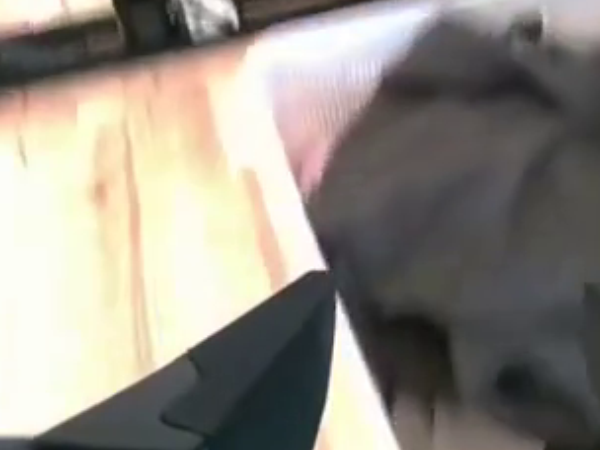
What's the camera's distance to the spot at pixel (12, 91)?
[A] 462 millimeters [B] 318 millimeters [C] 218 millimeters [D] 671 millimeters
[D]
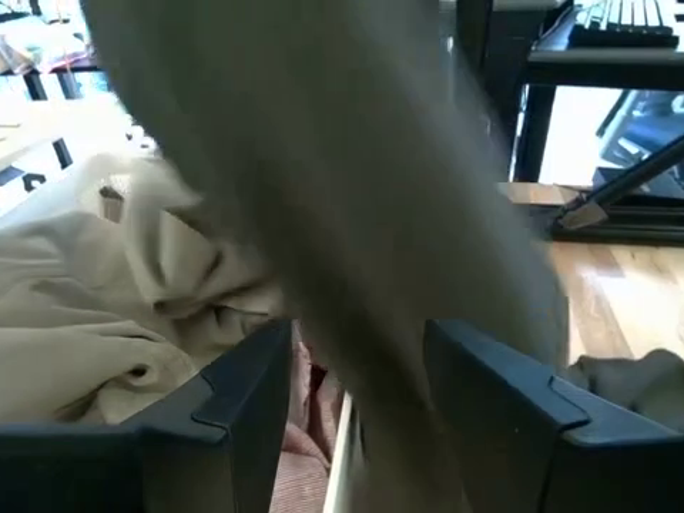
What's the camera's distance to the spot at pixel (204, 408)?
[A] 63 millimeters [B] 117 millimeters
[A]
